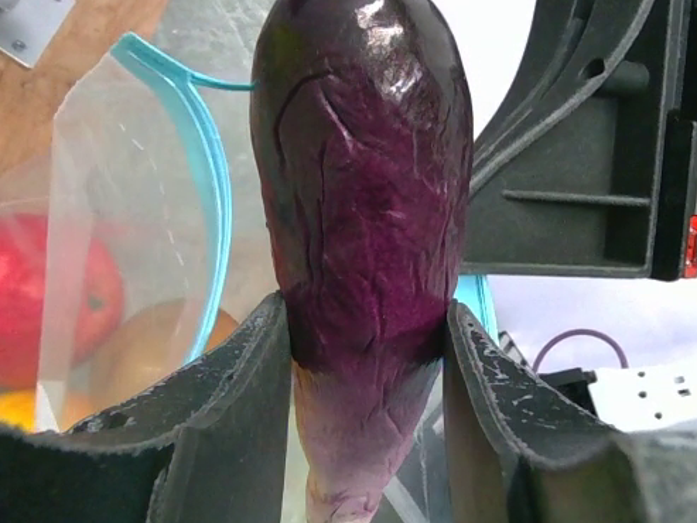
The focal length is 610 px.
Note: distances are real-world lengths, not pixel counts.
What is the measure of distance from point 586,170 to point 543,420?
5.05 inches

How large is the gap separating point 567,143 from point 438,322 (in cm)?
8.2

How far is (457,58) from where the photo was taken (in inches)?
4.50

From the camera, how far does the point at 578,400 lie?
0.459 m

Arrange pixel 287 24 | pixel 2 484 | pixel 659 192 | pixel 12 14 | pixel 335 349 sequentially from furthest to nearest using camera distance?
pixel 12 14
pixel 659 192
pixel 335 349
pixel 287 24
pixel 2 484

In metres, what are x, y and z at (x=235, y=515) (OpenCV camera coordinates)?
(-0.016, 0.036, 0.090)

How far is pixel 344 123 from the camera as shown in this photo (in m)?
0.108

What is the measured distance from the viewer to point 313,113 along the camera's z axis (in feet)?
0.355

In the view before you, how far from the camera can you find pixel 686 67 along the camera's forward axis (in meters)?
0.187

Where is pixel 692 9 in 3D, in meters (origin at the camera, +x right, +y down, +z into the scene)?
(0.108, -0.079, 0.179)

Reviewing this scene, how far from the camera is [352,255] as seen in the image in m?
0.121

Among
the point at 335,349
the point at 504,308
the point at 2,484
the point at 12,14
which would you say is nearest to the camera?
the point at 2,484

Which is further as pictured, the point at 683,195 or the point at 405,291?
the point at 683,195

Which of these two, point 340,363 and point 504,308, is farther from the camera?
point 504,308

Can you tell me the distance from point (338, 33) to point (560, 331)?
71.7 centimetres

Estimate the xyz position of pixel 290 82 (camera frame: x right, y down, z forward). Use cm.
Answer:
(-1.0, -3.2, 10.8)

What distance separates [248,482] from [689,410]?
43.3cm

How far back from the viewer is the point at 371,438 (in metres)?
0.151

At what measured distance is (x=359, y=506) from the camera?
17.3 centimetres

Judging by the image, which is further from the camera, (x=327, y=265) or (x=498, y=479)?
(x=327, y=265)

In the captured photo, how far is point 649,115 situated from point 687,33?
29 millimetres

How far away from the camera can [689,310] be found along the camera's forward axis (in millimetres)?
672

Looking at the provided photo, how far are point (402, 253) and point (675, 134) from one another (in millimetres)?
113
